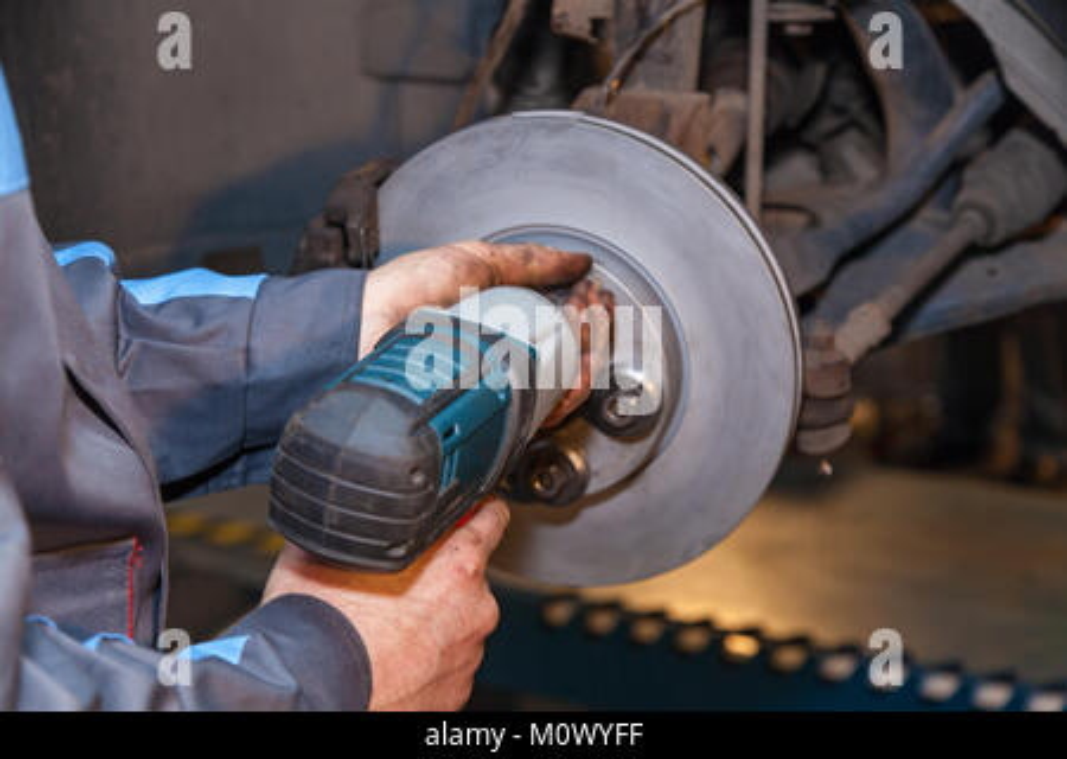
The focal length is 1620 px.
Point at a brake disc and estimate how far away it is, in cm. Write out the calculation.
Location: (646, 269)
Endpoints: (537, 112), (717, 539)
Apparent span = √((717 − 537)² + (539 − 112)²) = 463 px
True span ≈ 30.6 cm
Distance from the camera = focal length × true span / apparent span = 1620 × 30.6 / 463 = 107.1 cm
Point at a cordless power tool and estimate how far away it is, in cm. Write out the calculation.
Location: (420, 428)
Endpoints: (292, 541), (560, 309)
Apparent span = √((560 − 292)² + (541 − 309)²) = 354 px
True span ≈ 18.9 cm
Distance from the camera = focal length × true span / apparent span = 1620 × 18.9 / 354 = 86.5 cm
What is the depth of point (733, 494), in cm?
108.1
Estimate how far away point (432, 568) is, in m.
0.969
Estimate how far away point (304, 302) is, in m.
1.032
